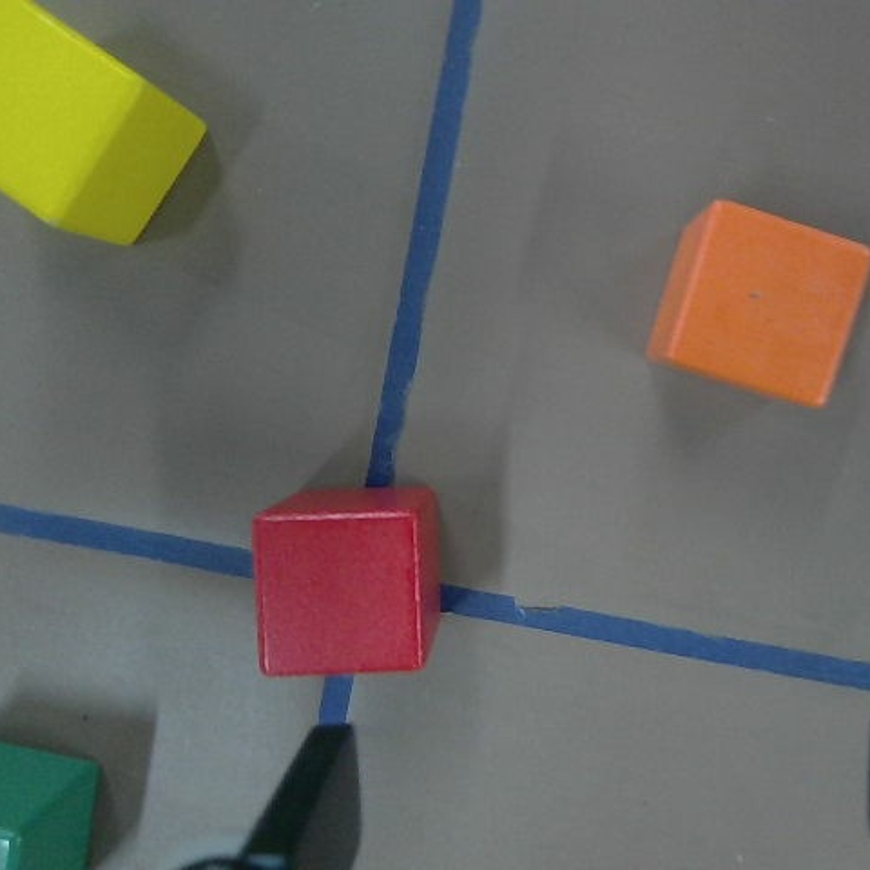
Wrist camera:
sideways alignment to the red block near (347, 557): left: 2.8 in
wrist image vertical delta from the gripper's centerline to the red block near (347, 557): up: 0.5 in
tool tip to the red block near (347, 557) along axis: 3.4 in
